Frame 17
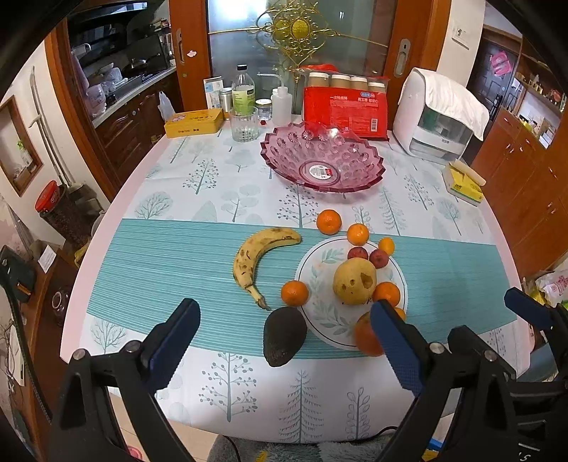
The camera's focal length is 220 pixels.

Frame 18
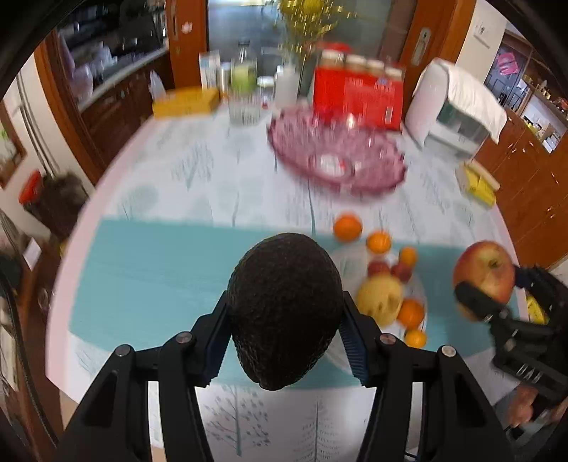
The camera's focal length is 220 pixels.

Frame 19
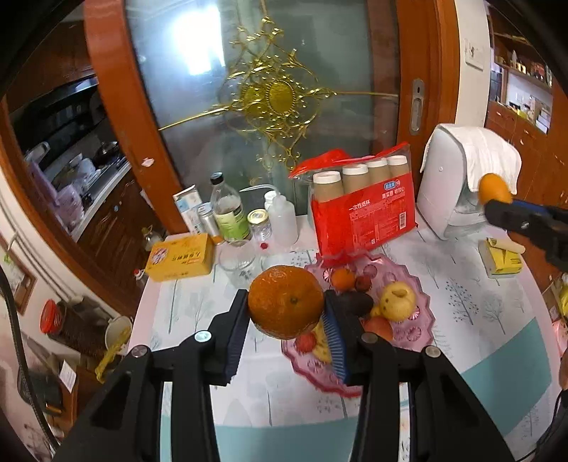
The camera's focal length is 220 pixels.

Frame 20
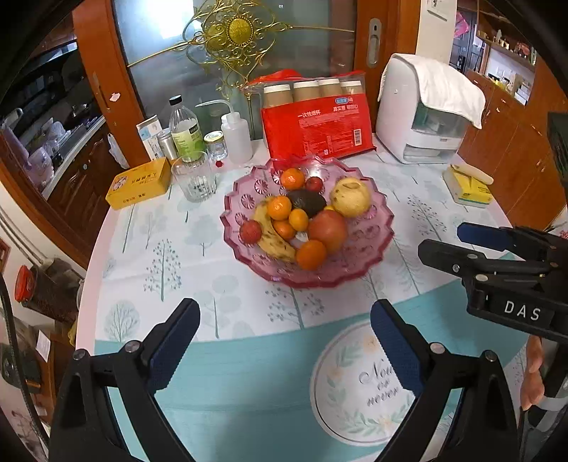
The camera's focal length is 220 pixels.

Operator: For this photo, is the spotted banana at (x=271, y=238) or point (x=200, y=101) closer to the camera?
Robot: the spotted banana at (x=271, y=238)
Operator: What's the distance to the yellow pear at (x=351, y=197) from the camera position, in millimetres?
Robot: 320 mm
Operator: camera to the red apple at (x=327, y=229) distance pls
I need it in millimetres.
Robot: 321 mm
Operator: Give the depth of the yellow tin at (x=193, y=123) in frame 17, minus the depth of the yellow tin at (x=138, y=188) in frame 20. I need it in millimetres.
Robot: 123 mm
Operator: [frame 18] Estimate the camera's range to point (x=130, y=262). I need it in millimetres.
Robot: 284 mm
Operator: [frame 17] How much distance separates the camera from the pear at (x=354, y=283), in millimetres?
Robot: 286 mm
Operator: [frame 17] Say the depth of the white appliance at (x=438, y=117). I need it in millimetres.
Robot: 452 mm
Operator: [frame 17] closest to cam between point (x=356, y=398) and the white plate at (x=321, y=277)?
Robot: point (x=356, y=398)
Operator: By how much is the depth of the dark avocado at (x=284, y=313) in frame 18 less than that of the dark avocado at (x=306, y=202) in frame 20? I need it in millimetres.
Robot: 292 mm
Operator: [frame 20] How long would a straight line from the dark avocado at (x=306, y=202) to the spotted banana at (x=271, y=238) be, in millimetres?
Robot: 94 mm
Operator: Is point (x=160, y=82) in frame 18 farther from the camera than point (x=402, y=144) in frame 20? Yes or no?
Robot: yes
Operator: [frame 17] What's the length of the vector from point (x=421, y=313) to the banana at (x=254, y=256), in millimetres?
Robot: 310 mm
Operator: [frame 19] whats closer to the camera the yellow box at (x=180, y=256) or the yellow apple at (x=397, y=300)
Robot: the yellow apple
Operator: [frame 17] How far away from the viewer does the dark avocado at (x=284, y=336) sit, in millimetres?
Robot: 249 mm
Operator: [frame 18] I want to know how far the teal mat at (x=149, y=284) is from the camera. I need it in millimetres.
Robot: 273 mm
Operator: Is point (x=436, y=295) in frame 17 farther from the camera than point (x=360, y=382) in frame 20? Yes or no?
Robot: yes
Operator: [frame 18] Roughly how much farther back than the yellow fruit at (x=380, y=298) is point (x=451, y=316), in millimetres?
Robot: 48 mm
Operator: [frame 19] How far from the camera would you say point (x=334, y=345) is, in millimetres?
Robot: 85 mm
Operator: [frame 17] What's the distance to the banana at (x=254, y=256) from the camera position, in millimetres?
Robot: 341 mm
